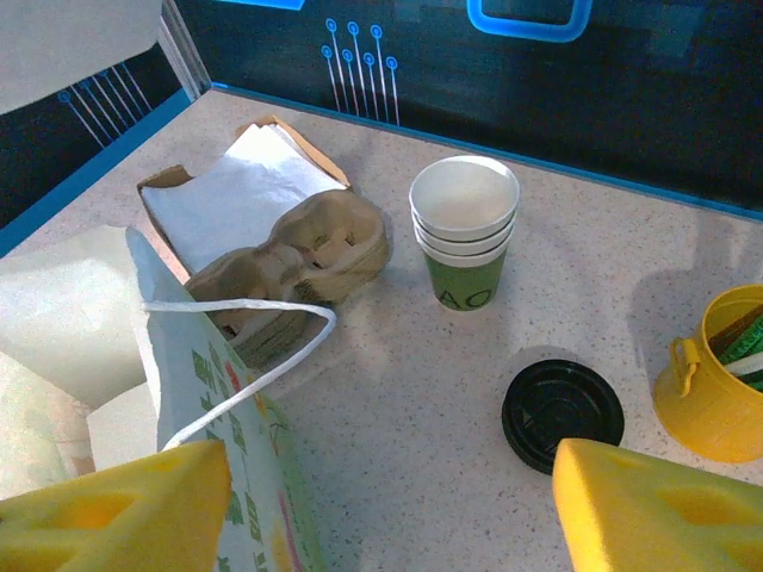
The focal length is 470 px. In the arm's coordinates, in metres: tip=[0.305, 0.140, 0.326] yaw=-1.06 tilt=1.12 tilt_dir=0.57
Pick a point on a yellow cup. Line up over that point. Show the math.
Yellow cup: pixel (706, 408)
Going straight down, the gripper lands: below the picture
Offset right in the picture ~ 0.196 m
Offset up in the picture ~ 0.104 m
Picture right, in the arm's axes = (cos(yaw), sin(yaw)) = (cos(-1.06), sin(-1.06)) = (0.489, -0.872)
Picture up, in the arm's axes = (-sin(yaw), cos(yaw)) = (0.872, 0.489)
Move = offset right * picture right + offset up * picture up = 0.196 * (0.489, -0.872) + 0.104 * (0.872, 0.489) = (0.187, -0.120) m
New position = tip + move = (0.305, 0.140) + (0.187, -0.120) = (0.492, 0.020) m
Length of the move = sqrt(0.187**2 + (-0.120)**2) = 0.222 m
Lined up before the move (within 0.02 m)? 0.222 >= 0.02, so no
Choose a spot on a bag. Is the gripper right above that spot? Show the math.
Bag: pixel (78, 327)
Going straight down, the gripper lands: below the picture
Offset right in the picture ~ -0.192 m
Offset up in the picture ~ 0.117 m
Picture right, in the arm's axes = (cos(yaw), sin(yaw)) = (cos(-1.06), sin(-1.06)) = (0.489, -0.872)
Picture up, in the arm's axes = (-sin(yaw), cos(yaw)) = (0.872, 0.489)
Move = offset right * picture right + offset up * picture up = -0.192 * (0.489, -0.872) + 0.117 * (0.872, 0.489) = (0.008, 0.225) m
New position = tip + move = (0.305, 0.140) + (0.008, 0.225) = (0.313, 0.365) m
Length of the move = sqrt(0.008**2 + 0.225**2) = 0.225 m
Lined up (within 0.02 m)? 0.225 >= 0.02, so no
